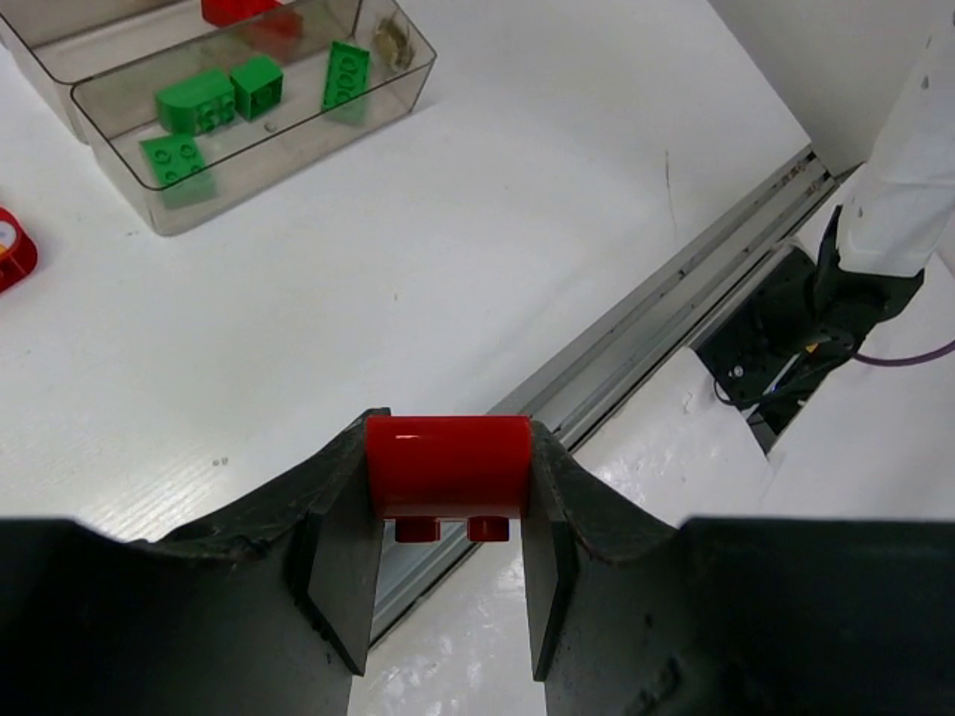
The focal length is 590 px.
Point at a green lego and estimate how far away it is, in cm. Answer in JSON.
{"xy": [257, 81], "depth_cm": 40.1}
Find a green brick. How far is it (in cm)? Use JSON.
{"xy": [173, 157], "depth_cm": 37.7}
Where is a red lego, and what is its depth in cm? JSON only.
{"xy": [18, 252], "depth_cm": 32.9}
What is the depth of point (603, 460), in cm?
45.8
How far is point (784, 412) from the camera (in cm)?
55.2
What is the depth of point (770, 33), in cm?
68.5
